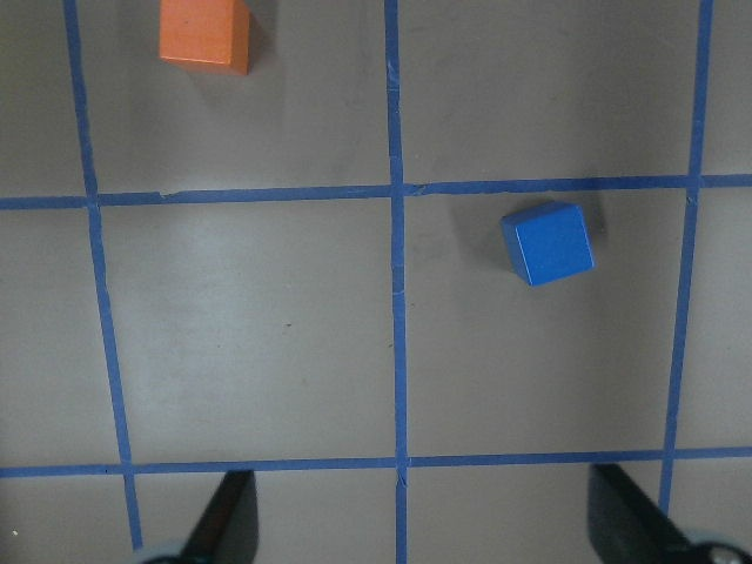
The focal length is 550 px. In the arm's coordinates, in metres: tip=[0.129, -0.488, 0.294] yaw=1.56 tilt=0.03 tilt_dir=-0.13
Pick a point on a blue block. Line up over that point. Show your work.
Blue block: at (546, 235)
Where the gripper would land: (394, 301)
Error right in the image: about 0.109 m
Error up in the image: about 0.055 m
Image right, in the arm's axes = (cos(yaw), sin(yaw)) = (cos(1.56), sin(1.56)) = (0.011, 1.000)
Image up, in the arm's axes = (-sin(yaw), cos(yaw)) = (-1.000, 0.011)
Move = error right * image right + error up * image up = 0.109 * (0.011, 1.000) + 0.055 * (-1.000, 0.011) = (-0.054, 0.110) m
Goal = tip + move = (0.129, -0.488) + (-0.054, 0.110) = (0.075, -0.378) m
Length of the move = sqrt((-0.054)^2 + 0.110^2) = 0.123 m
Lined up already (within 0.02 m)? 0.123 >= 0.02, so no
